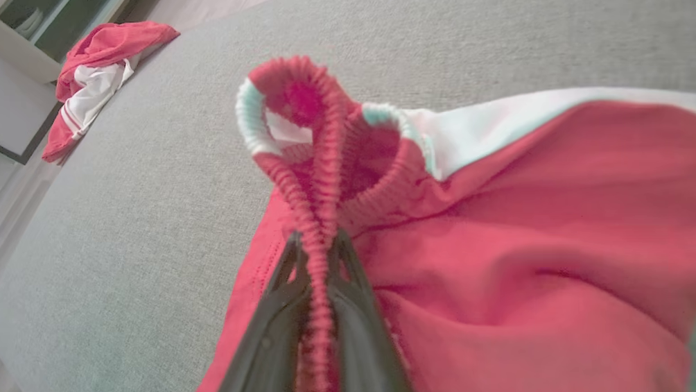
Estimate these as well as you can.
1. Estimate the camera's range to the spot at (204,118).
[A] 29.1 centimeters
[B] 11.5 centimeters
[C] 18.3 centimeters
A
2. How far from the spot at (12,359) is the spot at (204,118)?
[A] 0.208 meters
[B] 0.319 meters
B
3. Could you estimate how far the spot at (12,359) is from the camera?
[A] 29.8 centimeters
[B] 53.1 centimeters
A
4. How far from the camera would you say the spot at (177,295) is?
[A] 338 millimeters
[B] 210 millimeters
B
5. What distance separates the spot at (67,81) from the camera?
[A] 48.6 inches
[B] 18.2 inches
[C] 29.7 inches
B
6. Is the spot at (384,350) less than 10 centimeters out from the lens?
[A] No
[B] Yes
B
